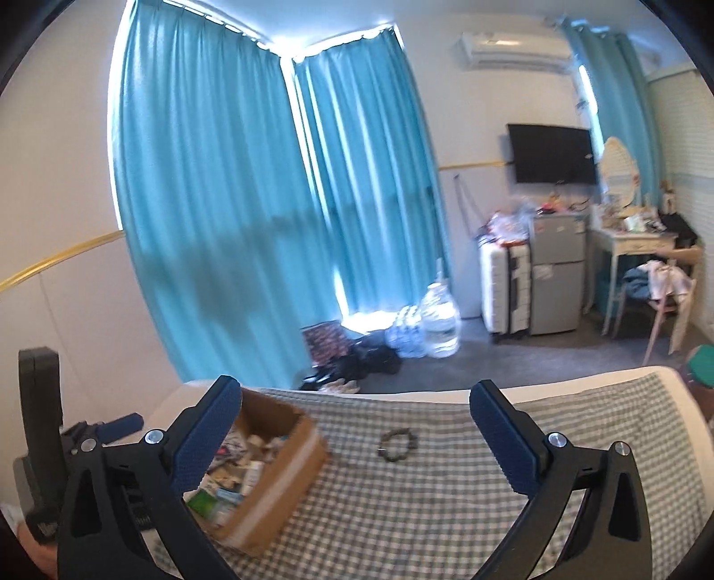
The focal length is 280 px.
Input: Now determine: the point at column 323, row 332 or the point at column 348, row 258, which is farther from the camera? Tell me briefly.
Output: The point at column 348, row 258 is the farther one.
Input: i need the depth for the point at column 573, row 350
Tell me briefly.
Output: The depth is 1.34 m.
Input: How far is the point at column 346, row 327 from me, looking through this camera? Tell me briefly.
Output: Maybe 2.19 m.
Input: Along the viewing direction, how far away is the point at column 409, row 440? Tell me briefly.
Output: I'd say 0.48 m.
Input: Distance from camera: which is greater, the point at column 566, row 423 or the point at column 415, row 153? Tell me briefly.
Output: I'd go with the point at column 415, row 153.
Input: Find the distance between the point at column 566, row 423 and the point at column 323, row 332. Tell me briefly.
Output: Around 1.62 m.
